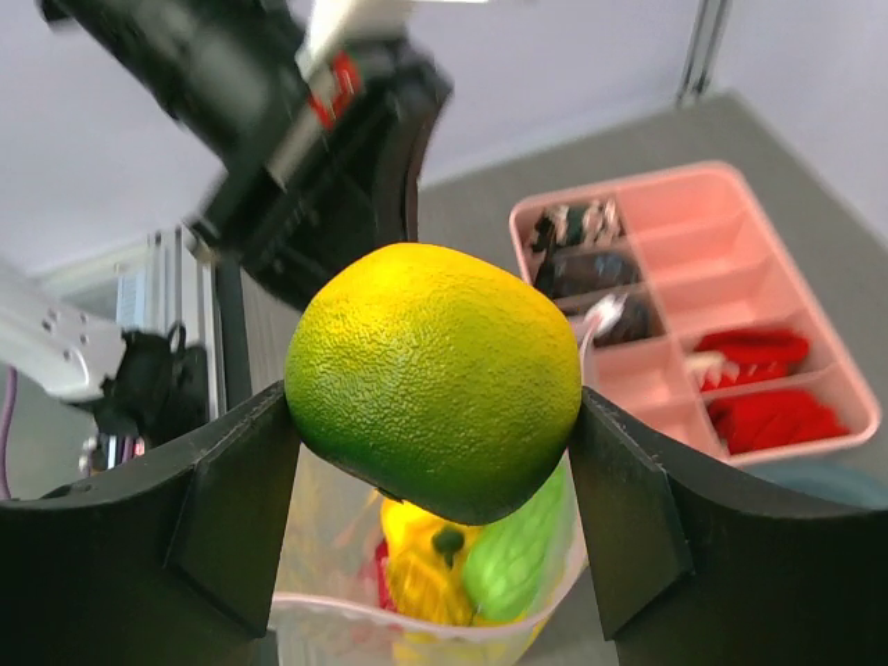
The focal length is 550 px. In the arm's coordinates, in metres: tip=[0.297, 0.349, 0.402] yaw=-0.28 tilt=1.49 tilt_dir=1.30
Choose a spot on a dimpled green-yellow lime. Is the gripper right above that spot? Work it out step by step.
Dimpled green-yellow lime: at (434, 379)
Where the gripper would land: (435, 397)
Offset right in the picture ≈ 0.006 m
Offset up in the picture ≈ -0.016 m (measured parallel to the ground, though from here the point appears above the landing spot)
Picture right, in the arm's axes = (cos(yaw), sin(yaw)) = (cos(-0.28), sin(-0.28)) = (0.961, -0.276)
Picture up, in the arm's axes = (-sin(yaw), cos(yaw)) = (0.276, 0.961)
Move = offset right × picture right + offset up × picture up = 0.006 × (0.961, -0.276) + (-0.016) × (0.276, 0.961) = (0.001, -0.017) m
Target = tip + move = (0.297, 0.349) + (0.001, -0.017) = (0.298, 0.332) m
Length of the move = √(0.001² + (-0.017)²) = 0.017 m
Lined up (within 0.02 m)? 0.017 < 0.02, so yes
